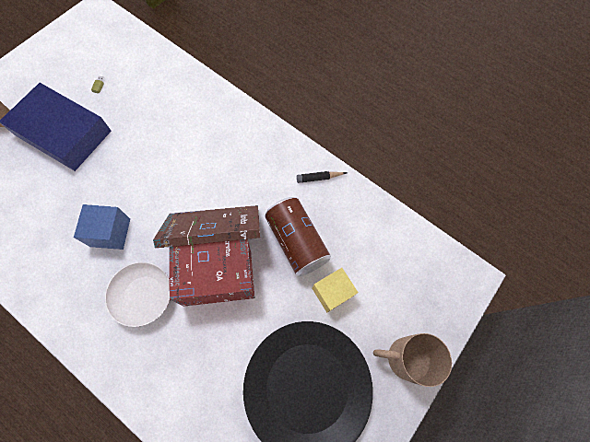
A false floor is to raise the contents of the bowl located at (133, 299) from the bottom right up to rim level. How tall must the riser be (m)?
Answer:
0.025
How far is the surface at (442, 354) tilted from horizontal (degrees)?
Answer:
89
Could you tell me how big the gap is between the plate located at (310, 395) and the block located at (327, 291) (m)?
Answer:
0.020
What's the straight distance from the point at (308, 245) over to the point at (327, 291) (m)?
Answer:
0.080
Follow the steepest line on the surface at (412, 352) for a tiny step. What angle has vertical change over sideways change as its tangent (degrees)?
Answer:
0
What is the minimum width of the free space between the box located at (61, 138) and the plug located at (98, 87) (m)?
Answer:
0.050
